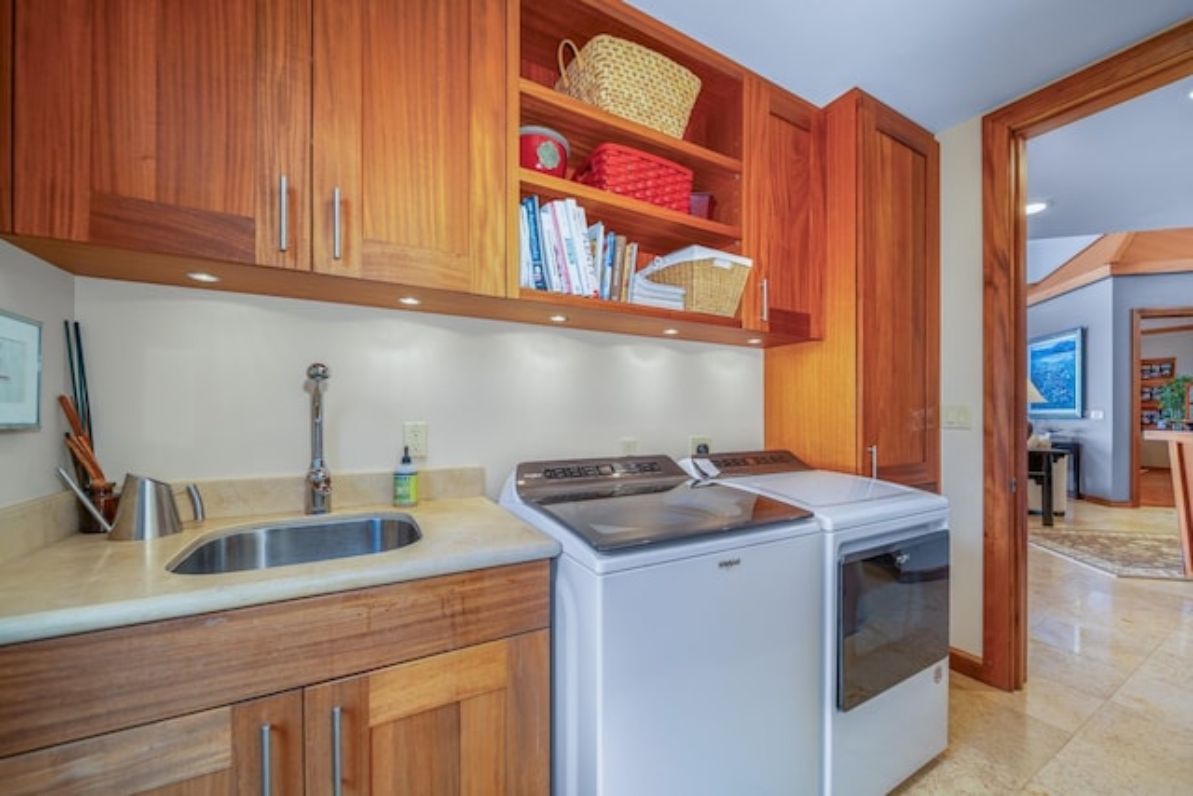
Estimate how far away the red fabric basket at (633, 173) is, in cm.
153.1
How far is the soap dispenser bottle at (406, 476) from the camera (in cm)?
139.2
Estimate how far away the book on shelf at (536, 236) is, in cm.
135.4
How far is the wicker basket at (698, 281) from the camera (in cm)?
159.1
